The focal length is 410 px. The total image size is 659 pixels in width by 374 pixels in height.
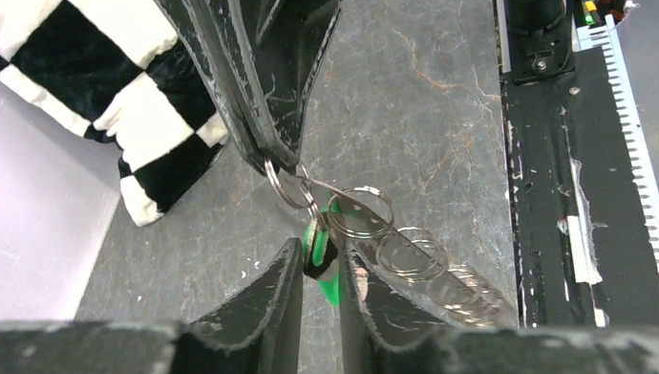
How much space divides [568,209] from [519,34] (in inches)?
9.89

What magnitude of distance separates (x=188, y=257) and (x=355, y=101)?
355 mm

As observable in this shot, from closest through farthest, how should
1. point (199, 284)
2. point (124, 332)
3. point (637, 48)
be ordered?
point (124, 332), point (637, 48), point (199, 284)

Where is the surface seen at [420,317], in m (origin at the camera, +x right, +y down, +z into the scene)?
(0.018, 0.026, 0.081)

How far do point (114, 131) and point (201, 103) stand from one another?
15.8 cm

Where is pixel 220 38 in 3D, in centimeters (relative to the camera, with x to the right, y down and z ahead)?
(-3.0, -4.1, 11.4)

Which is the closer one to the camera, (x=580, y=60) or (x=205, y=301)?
(x=580, y=60)

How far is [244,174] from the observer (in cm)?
67.6

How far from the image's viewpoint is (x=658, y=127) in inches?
16.76

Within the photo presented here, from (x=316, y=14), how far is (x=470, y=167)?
0.389m

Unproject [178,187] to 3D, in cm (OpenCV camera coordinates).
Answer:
(-25.9, 0.2, 70.1)

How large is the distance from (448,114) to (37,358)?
1.844 ft

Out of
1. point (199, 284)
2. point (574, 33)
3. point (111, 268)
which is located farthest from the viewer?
point (111, 268)

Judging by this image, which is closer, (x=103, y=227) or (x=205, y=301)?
(x=205, y=301)

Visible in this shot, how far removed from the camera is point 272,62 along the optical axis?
126 mm

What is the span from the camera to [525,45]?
0.534 m

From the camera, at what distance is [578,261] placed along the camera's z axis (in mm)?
400

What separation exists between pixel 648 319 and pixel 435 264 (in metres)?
0.190

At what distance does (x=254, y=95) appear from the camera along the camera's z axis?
114 mm

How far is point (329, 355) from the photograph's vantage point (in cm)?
46.6

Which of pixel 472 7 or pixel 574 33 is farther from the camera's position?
pixel 472 7

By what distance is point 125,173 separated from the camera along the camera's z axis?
712 millimetres

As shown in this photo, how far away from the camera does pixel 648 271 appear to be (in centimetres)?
36.9
